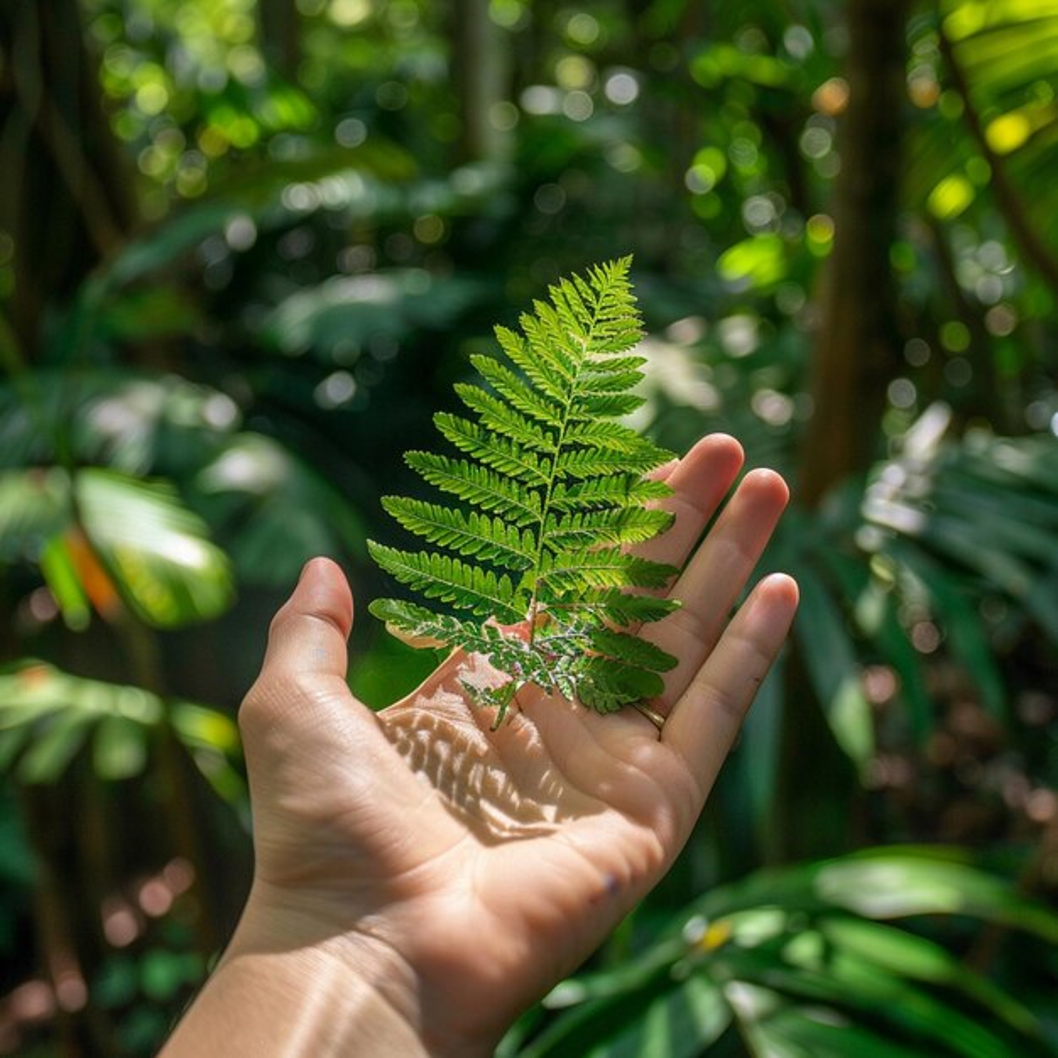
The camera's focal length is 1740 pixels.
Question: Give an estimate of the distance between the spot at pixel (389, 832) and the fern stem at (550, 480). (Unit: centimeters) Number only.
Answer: 10.7

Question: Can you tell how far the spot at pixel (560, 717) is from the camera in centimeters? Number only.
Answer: 50.9

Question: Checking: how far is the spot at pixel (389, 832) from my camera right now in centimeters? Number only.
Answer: 47.4

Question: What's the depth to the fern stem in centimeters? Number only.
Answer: 45.4

